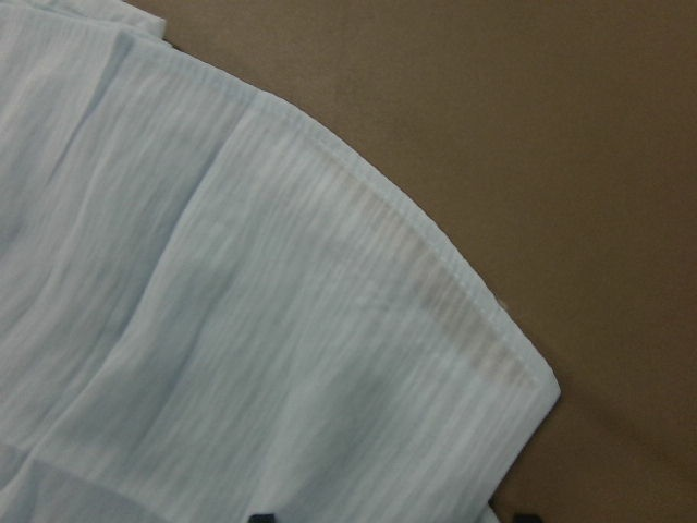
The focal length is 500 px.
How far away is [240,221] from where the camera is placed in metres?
0.19

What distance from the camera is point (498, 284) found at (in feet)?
0.54

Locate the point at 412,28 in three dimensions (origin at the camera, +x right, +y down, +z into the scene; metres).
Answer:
(0.024, -0.089, 0.195)

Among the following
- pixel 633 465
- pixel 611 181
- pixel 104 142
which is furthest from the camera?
pixel 104 142

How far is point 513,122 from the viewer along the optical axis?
0.18m

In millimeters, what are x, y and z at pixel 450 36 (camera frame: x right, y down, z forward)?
(38, -85, 191)

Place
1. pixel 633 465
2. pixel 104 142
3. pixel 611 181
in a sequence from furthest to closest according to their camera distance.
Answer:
1. pixel 104 142
2. pixel 611 181
3. pixel 633 465

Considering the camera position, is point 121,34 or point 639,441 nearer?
point 639,441

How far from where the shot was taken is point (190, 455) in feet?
0.55

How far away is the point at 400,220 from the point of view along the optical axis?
176 mm

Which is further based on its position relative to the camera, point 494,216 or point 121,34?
point 121,34

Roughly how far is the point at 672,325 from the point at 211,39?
202 millimetres

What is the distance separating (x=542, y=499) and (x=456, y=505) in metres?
0.03

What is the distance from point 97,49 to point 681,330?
24.9 centimetres

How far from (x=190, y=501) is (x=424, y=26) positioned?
0.622 ft

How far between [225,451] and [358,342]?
0.06 metres

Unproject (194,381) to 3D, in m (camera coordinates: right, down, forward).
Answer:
(-0.054, 0.042, 0.174)

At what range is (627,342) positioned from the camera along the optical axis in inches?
6.06

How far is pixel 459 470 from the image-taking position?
0.15 m

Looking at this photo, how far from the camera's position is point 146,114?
0.680ft

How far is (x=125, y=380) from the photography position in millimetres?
177

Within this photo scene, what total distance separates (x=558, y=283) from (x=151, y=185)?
153mm
